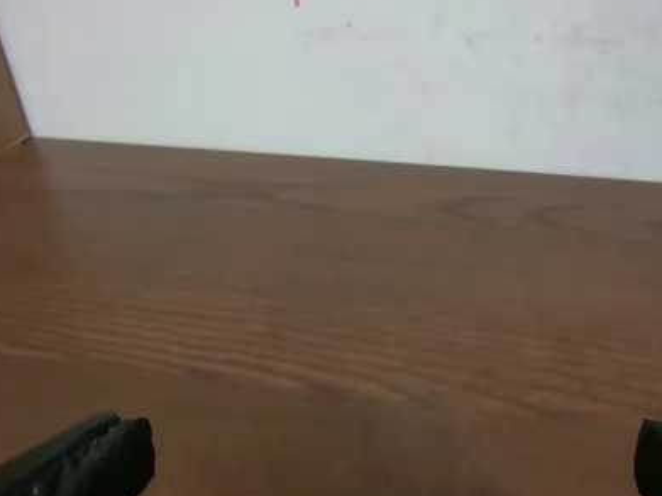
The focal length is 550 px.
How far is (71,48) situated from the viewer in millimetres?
625

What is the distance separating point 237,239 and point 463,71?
273 mm

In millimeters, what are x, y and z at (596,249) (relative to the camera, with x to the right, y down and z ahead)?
(226, 1, 445)

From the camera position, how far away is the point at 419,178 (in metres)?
0.573

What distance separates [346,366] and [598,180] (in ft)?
1.229

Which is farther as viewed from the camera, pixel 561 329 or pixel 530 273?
pixel 530 273

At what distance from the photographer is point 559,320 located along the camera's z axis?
369 millimetres

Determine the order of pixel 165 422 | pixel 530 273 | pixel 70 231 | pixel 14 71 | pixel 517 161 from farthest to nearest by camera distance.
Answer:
1. pixel 14 71
2. pixel 517 161
3. pixel 70 231
4. pixel 530 273
5. pixel 165 422

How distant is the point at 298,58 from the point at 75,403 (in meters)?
0.385

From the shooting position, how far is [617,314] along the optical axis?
1.223ft

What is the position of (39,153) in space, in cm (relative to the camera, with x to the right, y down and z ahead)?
(-32.5, -10.7, 66.2)

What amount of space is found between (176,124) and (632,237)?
1.615 feet

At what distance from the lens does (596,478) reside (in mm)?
265

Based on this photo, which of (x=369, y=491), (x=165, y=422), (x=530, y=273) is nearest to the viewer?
(x=369, y=491)

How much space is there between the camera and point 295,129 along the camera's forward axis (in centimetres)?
61.1

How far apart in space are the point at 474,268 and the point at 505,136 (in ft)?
0.645

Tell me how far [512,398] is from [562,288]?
0.126m

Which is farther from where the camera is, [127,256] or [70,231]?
[70,231]

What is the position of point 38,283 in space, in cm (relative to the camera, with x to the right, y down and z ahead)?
(-21.8, 2.7, 44.0)

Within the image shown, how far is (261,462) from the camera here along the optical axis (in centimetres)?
29.0

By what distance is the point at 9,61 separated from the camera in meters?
0.654

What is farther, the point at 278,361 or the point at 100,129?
the point at 100,129

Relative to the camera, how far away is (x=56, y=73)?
64.6cm
